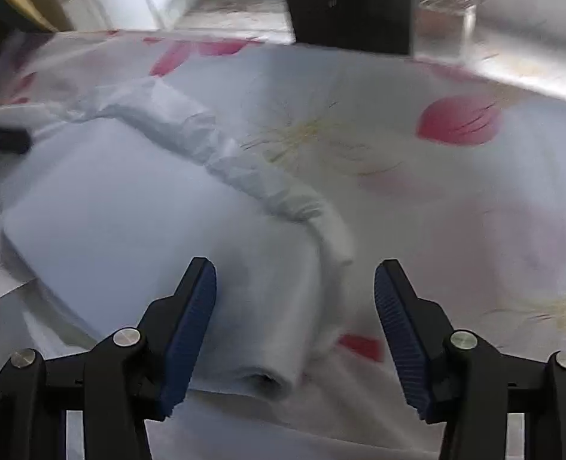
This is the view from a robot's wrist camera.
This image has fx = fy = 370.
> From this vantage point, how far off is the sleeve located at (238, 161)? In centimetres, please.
14.2
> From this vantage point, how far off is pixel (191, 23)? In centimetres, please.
162.9
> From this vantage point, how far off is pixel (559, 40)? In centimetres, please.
109.9
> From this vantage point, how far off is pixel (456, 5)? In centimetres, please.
106.4
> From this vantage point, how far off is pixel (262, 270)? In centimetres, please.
11.7
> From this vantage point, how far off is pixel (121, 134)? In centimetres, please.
16.3
